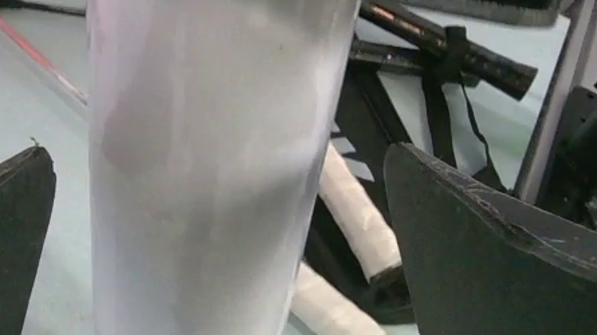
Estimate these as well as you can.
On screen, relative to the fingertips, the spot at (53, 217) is lower.
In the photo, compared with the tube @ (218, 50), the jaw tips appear lower.
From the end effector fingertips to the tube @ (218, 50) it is 3.9 centimeters.
